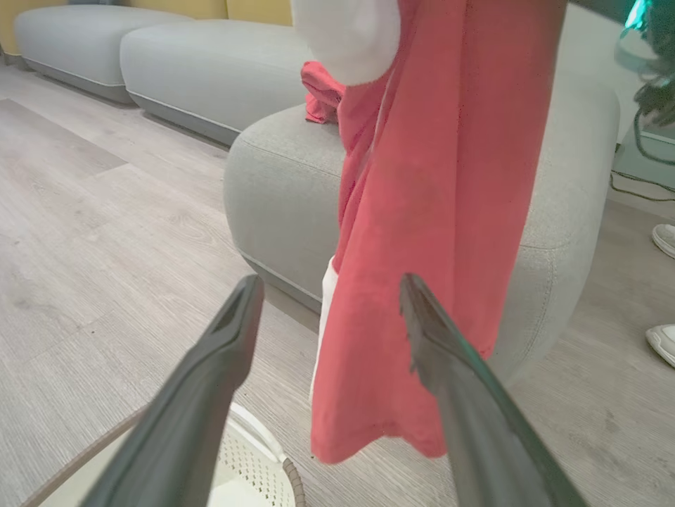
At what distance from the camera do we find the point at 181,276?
802 millimetres

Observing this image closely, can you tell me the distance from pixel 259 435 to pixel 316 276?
25.4 centimetres

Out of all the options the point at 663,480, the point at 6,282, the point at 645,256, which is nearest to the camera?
the point at 663,480

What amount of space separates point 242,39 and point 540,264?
4.127ft

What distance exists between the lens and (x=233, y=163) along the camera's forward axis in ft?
1.959

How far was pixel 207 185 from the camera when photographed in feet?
3.684

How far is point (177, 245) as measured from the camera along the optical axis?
88.5 centimetres

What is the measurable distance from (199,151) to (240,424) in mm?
1177

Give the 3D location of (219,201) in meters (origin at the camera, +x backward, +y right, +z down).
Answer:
(-1.047, -0.365, -0.160)

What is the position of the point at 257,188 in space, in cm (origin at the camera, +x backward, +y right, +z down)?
(-56.6, -13.3, -10.9)

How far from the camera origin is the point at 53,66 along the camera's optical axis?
1.818m

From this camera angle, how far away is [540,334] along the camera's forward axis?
1.351 feet

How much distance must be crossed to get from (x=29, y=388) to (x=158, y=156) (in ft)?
3.044

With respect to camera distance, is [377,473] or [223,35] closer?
[377,473]

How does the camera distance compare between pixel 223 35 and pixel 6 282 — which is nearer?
pixel 6 282

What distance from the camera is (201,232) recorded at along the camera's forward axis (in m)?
0.931

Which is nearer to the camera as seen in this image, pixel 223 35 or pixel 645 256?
pixel 645 256

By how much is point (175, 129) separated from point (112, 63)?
441 mm

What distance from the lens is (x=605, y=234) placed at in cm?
100.1

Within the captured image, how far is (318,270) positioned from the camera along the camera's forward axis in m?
0.564

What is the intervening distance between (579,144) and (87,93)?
233.3 cm

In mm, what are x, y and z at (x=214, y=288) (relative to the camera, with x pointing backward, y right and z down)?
(-775, -277, 77)

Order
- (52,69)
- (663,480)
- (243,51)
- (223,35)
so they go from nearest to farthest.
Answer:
(663,480), (243,51), (223,35), (52,69)
